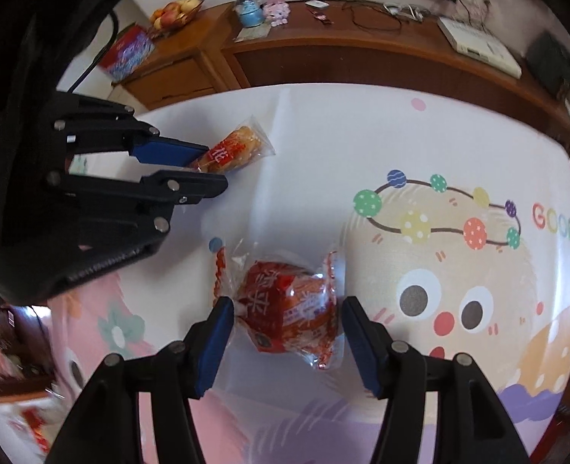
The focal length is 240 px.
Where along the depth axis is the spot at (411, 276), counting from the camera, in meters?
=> I'd estimate 0.118 meters.
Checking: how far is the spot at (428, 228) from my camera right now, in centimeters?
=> The depth is 12.1 centimeters.
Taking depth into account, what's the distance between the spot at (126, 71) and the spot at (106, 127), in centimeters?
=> 90.6 centimeters
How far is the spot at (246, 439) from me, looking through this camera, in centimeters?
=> Estimated at 11.6 centimeters.
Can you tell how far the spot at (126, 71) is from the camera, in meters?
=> 0.582 meters, roughly.
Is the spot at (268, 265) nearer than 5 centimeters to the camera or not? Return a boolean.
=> False
